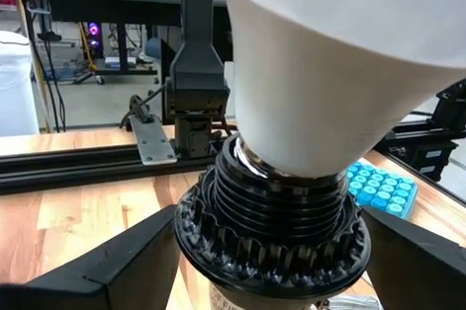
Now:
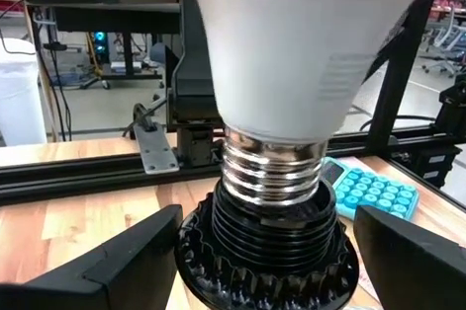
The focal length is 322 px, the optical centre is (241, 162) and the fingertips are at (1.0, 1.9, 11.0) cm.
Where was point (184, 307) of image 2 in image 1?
[183, 299]
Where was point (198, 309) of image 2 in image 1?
[197, 298]
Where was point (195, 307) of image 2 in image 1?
[194, 297]
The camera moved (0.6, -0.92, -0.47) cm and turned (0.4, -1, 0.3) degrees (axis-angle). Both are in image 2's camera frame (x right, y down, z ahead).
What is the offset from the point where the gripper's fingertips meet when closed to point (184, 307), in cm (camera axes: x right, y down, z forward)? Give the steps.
Match in image 1: (183, 299)
Lens distortion: small
Corrected for the turn = (183, 299) rotated by (-0.4, 1, -0.3) degrees = (189, 302)
Disparity in x = 189 − 184 = 5 px, too small to triangulate
Depth ≈ 30.4 cm
Right of the camera = (x − centre x) × depth ÷ focal length = (184 − 241) × 30.4 ÷ 322 = -5.4 cm
Down from the camera = (y − centre y) × depth ÷ focal length = (307 − 162) × 30.4 ÷ 322 = 13.7 cm
From the fingertips = (right, down, depth) − fingertips = (-5.4, 13.7, 30.4) − (1.0, 1.9, 11.0) = (-6.4, 11.8, 19.4) cm
Is that point where the fingertips would close? no
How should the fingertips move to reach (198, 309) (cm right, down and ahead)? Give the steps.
Match in image 1: (197, 298)
Lens distortion: small
Corrected for the turn = (197, 298) rotated by (-0.4, 1, -0.3) degrees = (203, 301)
Disparity in y = 301 − 309 = -8 px, too small to triangulate
Depth ≈ 30.4 cm
Right of the camera = (x − centre x) × depth ÷ focal length = (198 − 241) × 30.4 ÷ 322 = -4.1 cm
Down from the camera = (y − centre y) × depth ÷ focal length = (309 − 162) × 30.4 ÷ 322 = 13.9 cm
From the fingertips = (right, down, depth) − fingertips = (-4.1, 13.9, 30.4) − (1.0, 1.9, 11.0) = (-5.1, 12.0, 19.4) cm
Is that point where the fingertips would close? no
